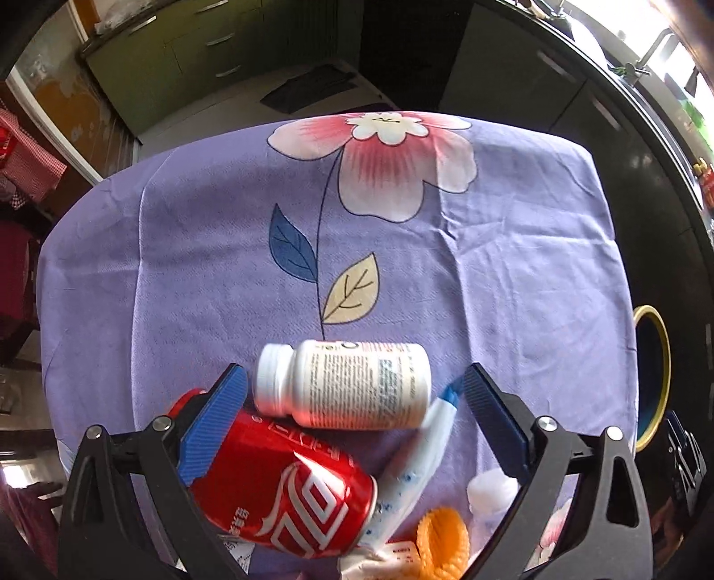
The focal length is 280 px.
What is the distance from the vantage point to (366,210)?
0.609 ft

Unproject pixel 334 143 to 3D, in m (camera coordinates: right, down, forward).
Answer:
(-0.014, -0.106, 0.176)

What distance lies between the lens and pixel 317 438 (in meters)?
0.122

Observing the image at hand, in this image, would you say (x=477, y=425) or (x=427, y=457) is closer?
(x=427, y=457)

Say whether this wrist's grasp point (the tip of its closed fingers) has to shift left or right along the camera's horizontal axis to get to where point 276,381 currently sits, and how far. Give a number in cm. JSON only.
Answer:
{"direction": "left", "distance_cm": 3.6}

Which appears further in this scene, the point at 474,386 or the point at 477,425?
the point at 477,425

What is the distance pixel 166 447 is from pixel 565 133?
0.842m

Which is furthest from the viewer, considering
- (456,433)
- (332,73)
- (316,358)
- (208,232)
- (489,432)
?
(332,73)

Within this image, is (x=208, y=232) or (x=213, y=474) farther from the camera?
(x=208, y=232)

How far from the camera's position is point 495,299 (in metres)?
0.177

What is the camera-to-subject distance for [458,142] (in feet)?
0.608

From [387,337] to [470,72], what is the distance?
912mm

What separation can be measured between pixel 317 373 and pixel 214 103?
1.679 m

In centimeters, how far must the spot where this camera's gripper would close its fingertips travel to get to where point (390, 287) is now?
6.4

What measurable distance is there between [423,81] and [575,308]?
1.048 meters

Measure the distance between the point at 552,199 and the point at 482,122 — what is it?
0.098m

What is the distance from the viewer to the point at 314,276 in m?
0.175

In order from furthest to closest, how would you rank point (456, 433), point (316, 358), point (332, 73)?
point (332, 73) > point (456, 433) > point (316, 358)

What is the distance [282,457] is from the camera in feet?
0.332

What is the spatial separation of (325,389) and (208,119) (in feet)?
5.175

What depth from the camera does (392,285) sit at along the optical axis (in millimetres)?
176

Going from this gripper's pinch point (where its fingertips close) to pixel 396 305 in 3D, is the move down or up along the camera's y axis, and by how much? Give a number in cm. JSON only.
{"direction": "up", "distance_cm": 2.7}

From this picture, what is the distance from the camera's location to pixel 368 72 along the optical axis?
107.2cm

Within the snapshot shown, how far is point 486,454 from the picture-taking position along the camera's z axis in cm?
14.9

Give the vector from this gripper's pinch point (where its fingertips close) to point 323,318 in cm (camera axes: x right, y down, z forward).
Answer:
(-1.9, -1.9, 3.8)

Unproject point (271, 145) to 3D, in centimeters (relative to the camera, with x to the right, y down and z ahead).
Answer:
(-6.1, -10.7, 17.3)

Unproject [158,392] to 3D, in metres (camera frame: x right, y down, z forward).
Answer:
(-0.137, 0.070, 0.147)
